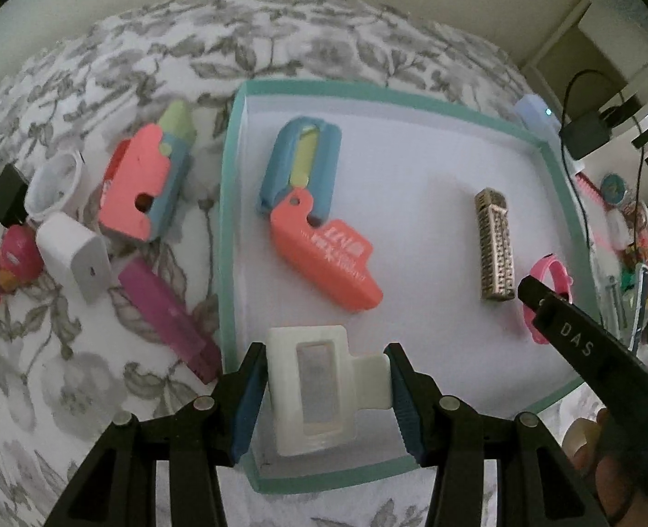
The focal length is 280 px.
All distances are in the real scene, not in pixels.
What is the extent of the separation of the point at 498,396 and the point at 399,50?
1.050 feet

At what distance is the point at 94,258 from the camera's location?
0.112 metres

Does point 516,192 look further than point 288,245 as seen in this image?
Yes

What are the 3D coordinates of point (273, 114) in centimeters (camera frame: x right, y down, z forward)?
(-3.5, -10.4, 17.5)

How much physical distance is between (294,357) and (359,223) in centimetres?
9.3

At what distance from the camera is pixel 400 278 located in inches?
6.30

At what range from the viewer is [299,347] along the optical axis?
10.1cm

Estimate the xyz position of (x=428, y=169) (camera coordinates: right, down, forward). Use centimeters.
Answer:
(7.5, -6.8, 18.6)

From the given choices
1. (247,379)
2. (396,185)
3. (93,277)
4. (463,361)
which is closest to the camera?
(247,379)

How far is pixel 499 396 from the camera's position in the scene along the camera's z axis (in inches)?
5.98

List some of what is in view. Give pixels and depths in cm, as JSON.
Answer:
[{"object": "teal-rimmed tray", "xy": [228, 246], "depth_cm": 12.4}, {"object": "white rectangular clip", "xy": [319, 389], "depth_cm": 12.9}]

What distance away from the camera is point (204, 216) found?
6.03 inches

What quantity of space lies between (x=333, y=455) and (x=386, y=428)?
0.110 feet

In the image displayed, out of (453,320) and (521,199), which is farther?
(521,199)

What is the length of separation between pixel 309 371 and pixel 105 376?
4.76 inches

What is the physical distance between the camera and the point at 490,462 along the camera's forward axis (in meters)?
0.141

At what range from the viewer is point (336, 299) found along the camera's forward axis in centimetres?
14.2

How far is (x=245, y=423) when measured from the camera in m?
0.076
